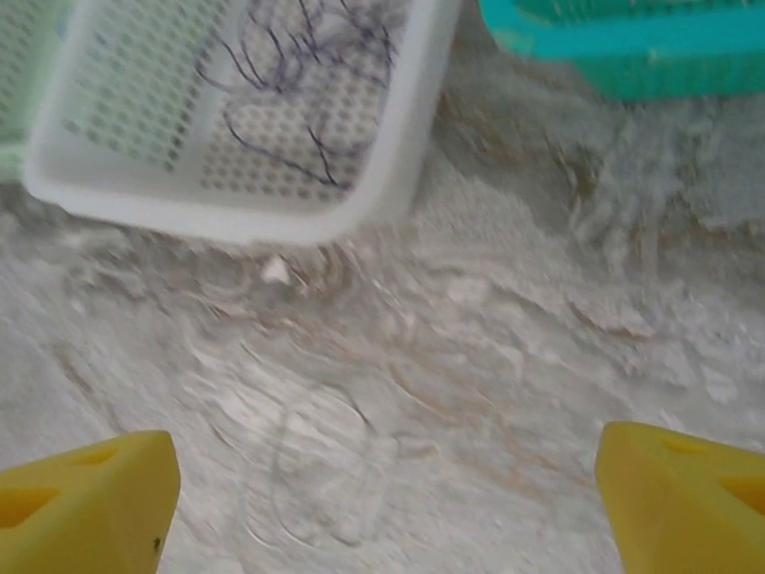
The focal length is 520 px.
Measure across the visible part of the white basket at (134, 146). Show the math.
Actual span ≈ 24.9 cm
Edges: (48, 88), (439, 88)
Span in the image = 439 − 48 = 391 px
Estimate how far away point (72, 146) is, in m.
0.338
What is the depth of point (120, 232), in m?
0.430
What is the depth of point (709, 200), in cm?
24.8
